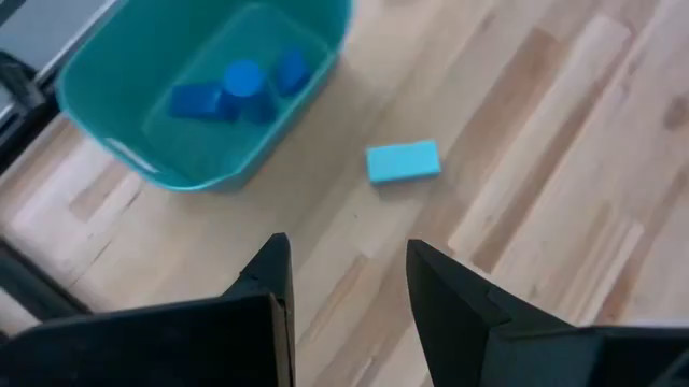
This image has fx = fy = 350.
> Tell me the distance from the camera to the teal bin near (108, 113). Report lengths in inches.
10.9
> Tell me the distance from the camera to the light teal block near (402, 162). Report lengths in inches.
11.8
> What's the light teal block near (402, 162)'s width? Report lengths in inches.
1.3
> I'd like the real length of the light teal block near (402, 162), please. Report lengths in inches.
2.4
> How long would a straight line from the teal bin near (108, 113) to the light teal block near (402, 162) be? Report lengths in inches.
9.6
